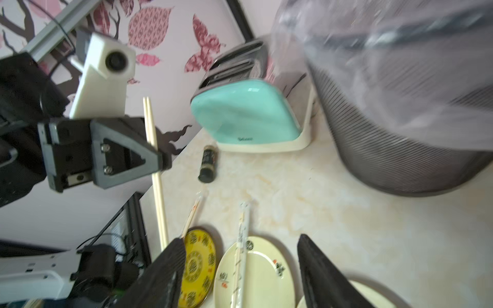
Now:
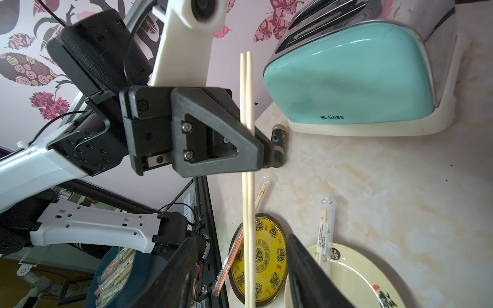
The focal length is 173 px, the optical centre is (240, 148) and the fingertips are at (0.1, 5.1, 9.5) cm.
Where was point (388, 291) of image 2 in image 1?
[281, 261]
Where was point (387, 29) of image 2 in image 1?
[264, 86]
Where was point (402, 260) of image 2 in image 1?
[289, 237]
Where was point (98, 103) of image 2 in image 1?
[2, 134]
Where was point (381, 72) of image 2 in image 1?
[266, 110]
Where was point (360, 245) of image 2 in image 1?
[266, 234]
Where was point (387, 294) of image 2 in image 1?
[280, 263]
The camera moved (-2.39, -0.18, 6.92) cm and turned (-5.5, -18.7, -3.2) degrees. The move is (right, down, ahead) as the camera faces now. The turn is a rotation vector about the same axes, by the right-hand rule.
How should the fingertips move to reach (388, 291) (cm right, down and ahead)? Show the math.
In image 1: (281, 261)
Lens distortion: small
With the camera's turn undone = (281, 261) rotated by (5.5, 18.7, 3.2) degrees = (336, 255)
Shift in x = 336 - 388 = -52 px
Pixels from centre = 336 - 240 = 96 px
Depth = (focal length * move right - pixels from centre * move ahead) / shift = (173 * (-2.39) - 96 * 6.92) / (-52) = (-413.47 - 664.32) / (-52) = -1077.79 / (-52) = 20.7 cm
Right of the camera ~ 17.8 cm
Down from the camera ~ 16.0 cm
From the fingertips = (right, down, depth) - fingertips = (17.8, 16.0, 20.7) - (0.1, 5.1, 9.5) = (17.7, 10.9, 11.2) cm
Between the fingers? no
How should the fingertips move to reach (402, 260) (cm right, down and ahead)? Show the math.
In image 1: (289, 237)
Lens distortion: small
With the camera's turn undone = (289, 237) rotated by (5.5, 18.7, 3.2) degrees = (349, 233)
Shift in x = 349 - 402 = -53 px
Pixels from centre = 349 - 240 = 109 px
Depth = (focal length * move right - pixels from centre * move ahead) / shift = (173 * (-2.39) - 109 * 6.92) / (-53) = (-413.47 - 754.28) / (-53) = -1167.75 / (-53) = 22.0 cm
Right of the camera ~ 20.7 cm
Down from the camera ~ 13.3 cm
From the fingertips = (right, down, depth) - fingertips = (20.7, 13.3, 22.0) - (0.1, 5.1, 9.5) = (20.6, 8.2, 12.5) cm
Between the fingers? no
